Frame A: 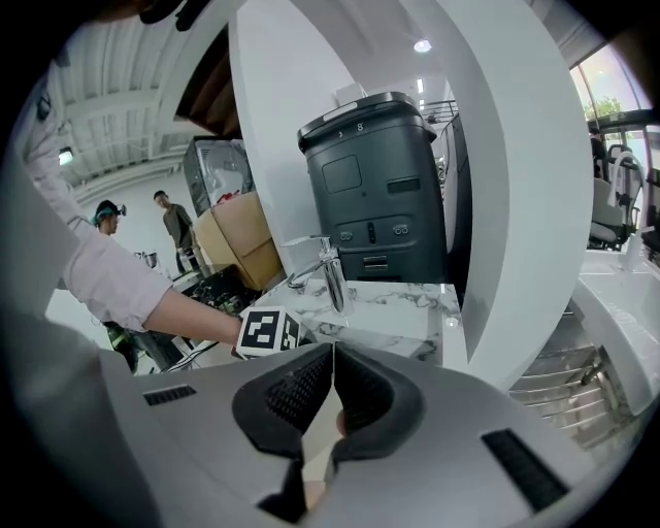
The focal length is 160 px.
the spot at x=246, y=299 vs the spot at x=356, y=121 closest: The spot at x=356, y=121
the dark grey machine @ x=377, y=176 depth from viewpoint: 51cm
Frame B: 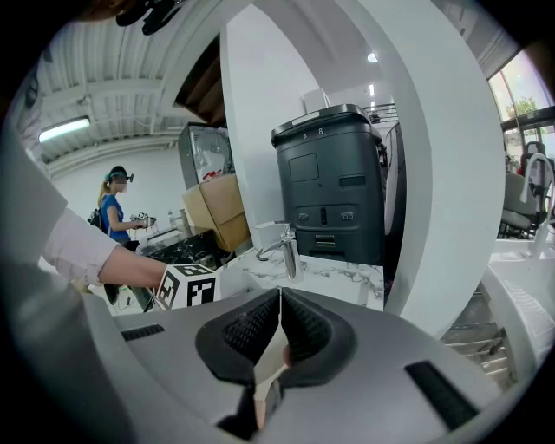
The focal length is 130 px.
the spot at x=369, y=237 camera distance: 56cm
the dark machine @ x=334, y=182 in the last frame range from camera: 57cm
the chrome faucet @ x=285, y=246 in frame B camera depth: 33cm
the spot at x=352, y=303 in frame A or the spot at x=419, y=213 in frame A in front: The spot at x=352, y=303 in frame A
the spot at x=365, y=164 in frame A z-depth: 51cm
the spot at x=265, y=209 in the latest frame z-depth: 92cm
